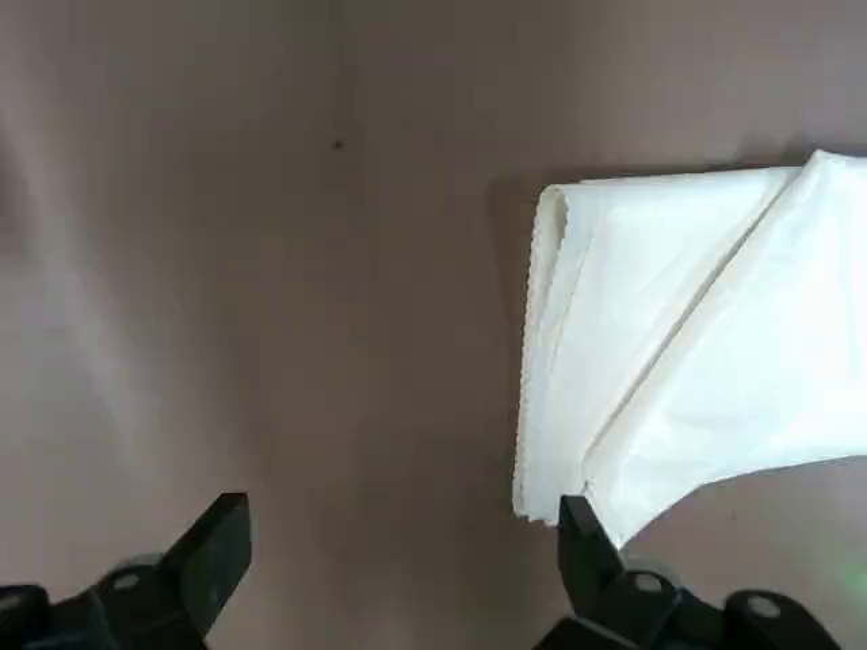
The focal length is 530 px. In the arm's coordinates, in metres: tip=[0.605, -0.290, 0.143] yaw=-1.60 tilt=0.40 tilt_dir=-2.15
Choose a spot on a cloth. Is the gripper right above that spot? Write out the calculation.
Cloth: pixel (696, 325)
Going straight down, the gripper lands at: (333, 343)
Error right in the picture: about 0.232 m
Error up in the picture: about -0.010 m (measured in the arm's xy plane; from this camera angle, the point appears above the landing spot)
Picture right, in the arm's axes = (cos(yaw), sin(yaw)) = (cos(-1.60), sin(-1.60)) = (-0.029, -1.000)
Picture up, in the arm's axes = (-sin(yaw), cos(yaw)) = (1.000, -0.029)
Move = error right * picture right + error up * picture up = 0.232 * (-0.029, -1.000) + (-0.010) * (1.000, -0.029) = (-0.017, -0.232) m
New position = tip + move = (0.605, -0.290) + (-0.017, -0.232) = (0.588, -0.522) m
Distance to move = sqrt((-0.017)^2 + (-0.232)^2) = 0.233 m
Lined up (within 0.02 m)? 0.233 >= 0.02, so no
